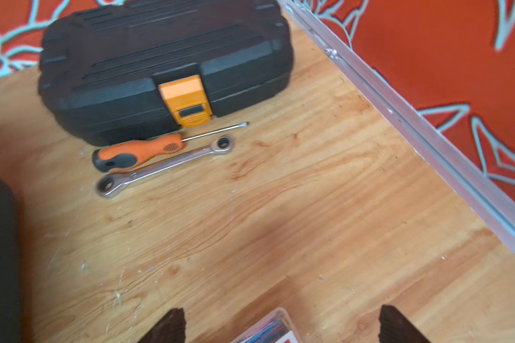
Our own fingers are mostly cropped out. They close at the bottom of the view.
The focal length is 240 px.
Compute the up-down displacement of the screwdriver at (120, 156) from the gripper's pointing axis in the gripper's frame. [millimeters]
up 3 millimetres

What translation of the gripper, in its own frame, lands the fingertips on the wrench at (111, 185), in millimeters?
left 171 millimetres, then down 21 millimetres, then forward 148 millimetres

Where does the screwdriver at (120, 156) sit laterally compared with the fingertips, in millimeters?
left 160 millimetres

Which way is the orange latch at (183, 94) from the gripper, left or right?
left

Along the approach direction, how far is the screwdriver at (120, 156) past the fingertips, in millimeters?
approx. 157 millimetres

